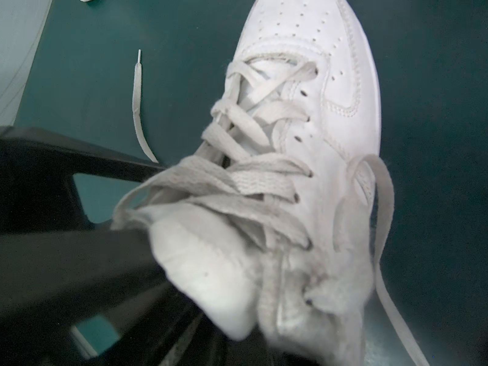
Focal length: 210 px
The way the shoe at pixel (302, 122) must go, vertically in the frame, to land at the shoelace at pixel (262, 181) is down.
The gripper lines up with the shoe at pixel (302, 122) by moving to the right.
